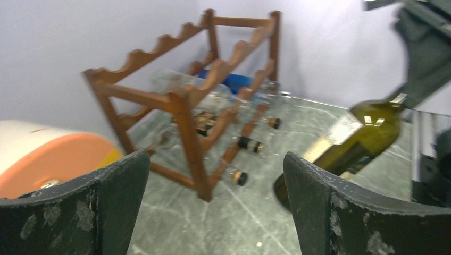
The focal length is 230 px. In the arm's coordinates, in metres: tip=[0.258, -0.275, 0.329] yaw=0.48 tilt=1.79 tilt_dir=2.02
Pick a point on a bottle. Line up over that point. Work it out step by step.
Bottle: pixel (364, 132)
Spot straight below the gripper: below the picture
Gap right in the picture ≈ 0.176 m
Gap up in the picture ≈ 0.125 m
Picture right, in the arm's axes = (cos(yaw), sin(yaw)) = (cos(0.48), sin(0.48)) = (0.887, 0.462)
Picture up, in the arm's axes = (-sin(yaw), cos(yaw)) = (-0.462, 0.887)
Move = gap right * picture right + gap up * picture up = 0.176 * (0.887, 0.462) + 0.125 * (-0.462, 0.887) = (0.098, 0.192) m
Target = tip + move = (0.258, -0.275) + (0.098, 0.192) = (0.356, -0.083) m
Distance to move = sqrt(0.098^2 + 0.192^2) = 0.216 m
Lined up to begin with (within 0.02 m)? 0.216 >= 0.02, so no
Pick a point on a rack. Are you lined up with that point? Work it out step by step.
Rack: pixel (176, 102)
Spot straight below the gripper: below the picture
Gap right in the picture ≈ -0.072 m
Gap up in the picture ≈ 0.177 m
Picture right, in the arm's axes = (cos(yaw), sin(yaw)) = (cos(0.48), sin(0.48)) = (0.887, 0.462)
Picture up, in the arm's axes = (-sin(yaw), cos(yaw)) = (-0.462, 0.887)
Move = gap right * picture right + gap up * picture up = -0.072 * (0.887, 0.462) + 0.177 * (-0.462, 0.887) = (-0.146, 0.124) m
Target = tip + move = (0.258, -0.275) + (-0.146, 0.124) = (0.112, -0.151) m
Distance to move = sqrt((-0.146)^2 + 0.124^2) = 0.192 m
Lined up (within 0.02 m)? 0.192 >= 0.02, so no
